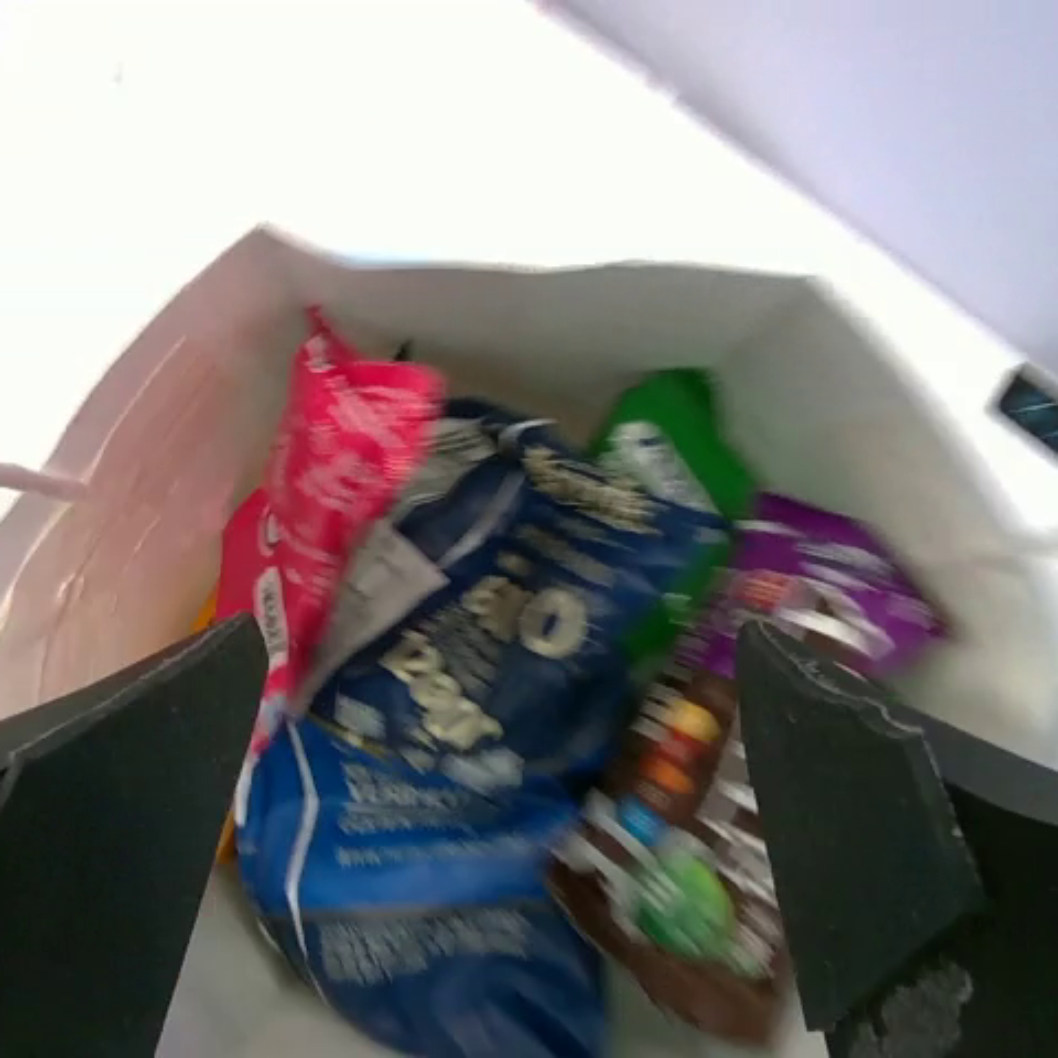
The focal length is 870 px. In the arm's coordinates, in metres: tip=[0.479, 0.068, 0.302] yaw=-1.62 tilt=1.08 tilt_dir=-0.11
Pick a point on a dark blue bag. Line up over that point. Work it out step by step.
Dark blue bag: at (468, 752)
Going straight down, the gripper lands at: (482, 655)
Gap right in the image ~ -0.003 m
Gap up in the image ~ -0.021 m
Image right, in the arm's axes = (cos(yaw), sin(yaw)) = (cos(-1.62), sin(-1.62)) = (-0.049, -0.999)
Image up, in the arm's axes = (-sin(yaw), cos(yaw)) = (0.999, -0.049)
Move = gap right * image right + gap up * image up = -0.003 * (-0.049, -0.999) + (-0.021) * (0.999, -0.049) = (-0.021, 0.004) m
New position = tip + move = (0.479, 0.068) + (-0.021, 0.004) = (0.458, 0.072) m
Length of the move = sqrt((-0.021)**2 + 0.004**2) = 0.021 m
Lined up before the move (within 0.02 m)? 0.021 >= 0.02, so no
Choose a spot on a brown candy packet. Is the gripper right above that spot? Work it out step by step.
Brown candy packet: at (699, 882)
Going straight down, the gripper lands at: (482, 655)
Gap right in the image ~ 0.046 m
Gap up in the image ~ -0.049 m
Image right, in the arm's axes = (cos(yaw), sin(yaw)) = (cos(-1.62), sin(-1.62)) = (-0.049, -0.999)
Image up, in the arm's axes = (-sin(yaw), cos(yaw)) = (0.999, -0.049)
Move = gap right * image right + gap up * image up = 0.046 * (-0.049, -0.999) + (-0.049) * (0.999, -0.049) = (-0.051, -0.044) m
New position = tip + move = (0.479, 0.068) + (-0.051, -0.044) = (0.428, 0.024) m
Length of the move = sqrt((-0.051)**2 + (-0.044)**2) = 0.067 m
Lined up (within 0.02 m)? 0.067 >= 0.02, so no
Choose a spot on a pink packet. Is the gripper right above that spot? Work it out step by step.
Pink packet: at (331, 477)
Going straight down, the gripper lands at: (482, 655)
Gap right in the image ~ -0.034 m
Gap up in the image ~ 0.036 m
Image right, in the arm's axes = (cos(yaw), sin(yaw)) = (cos(-1.62), sin(-1.62)) = (-0.049, -0.999)
Image up, in the arm's axes = (-sin(yaw), cos(yaw)) = (0.999, -0.049)
Move = gap right * image right + gap up * image up = -0.034 * (-0.049, -0.999) + 0.036 * (0.999, -0.049) = (0.038, 0.032) m
New position = tip + move = (0.479, 0.068) + (0.038, 0.032) = (0.517, 0.100) m
Length of the move = sqrt(0.038**2 + 0.032**2) = 0.050 m
Lined up (within 0.02 m)? 0.050 >= 0.02, so no
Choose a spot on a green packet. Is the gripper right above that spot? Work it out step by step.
Green packet: at (677, 452)
Going straight down, the gripper lands at: (482, 655)
Gap right in the image ~ 0.053 m
Gap up in the image ~ 0.057 m
Image right, in the arm's axes = (cos(yaw), sin(yaw)) = (cos(-1.62), sin(-1.62)) = (-0.049, -0.999)
Image up, in the arm's axes = (-sin(yaw), cos(yaw)) = (0.999, -0.049)
Move = gap right * image right + gap up * image up = 0.053 * (-0.049, -0.999) + 0.057 * (0.999, -0.049) = (0.054, -0.056) m
New position = tip + move = (0.479, 0.068) + (0.054, -0.056) = (0.533, 0.012) m
Length of the move = sqrt(0.054**2 + (-0.056)**2) = 0.078 m
Lined up (within 0.02 m)? 0.078 >= 0.02, so no
